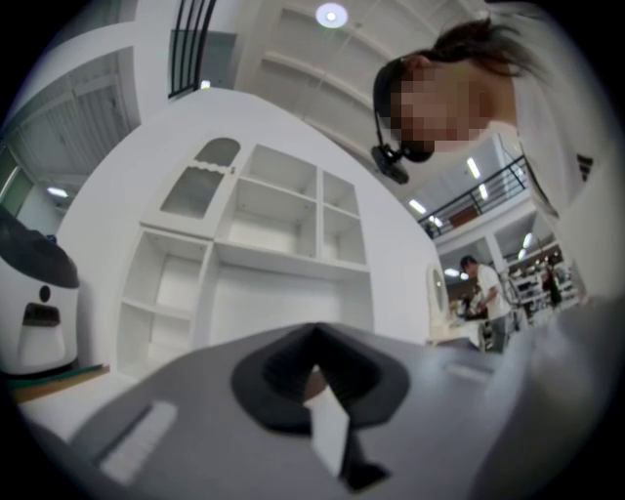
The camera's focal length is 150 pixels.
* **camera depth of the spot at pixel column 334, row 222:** 85.7 cm
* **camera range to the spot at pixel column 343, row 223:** 86.1 cm
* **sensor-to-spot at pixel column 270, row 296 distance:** 68.4 cm
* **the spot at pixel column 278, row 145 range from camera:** 110.7 cm
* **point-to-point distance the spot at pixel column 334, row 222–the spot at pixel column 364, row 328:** 59.9 cm
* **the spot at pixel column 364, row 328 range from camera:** 63.4 cm
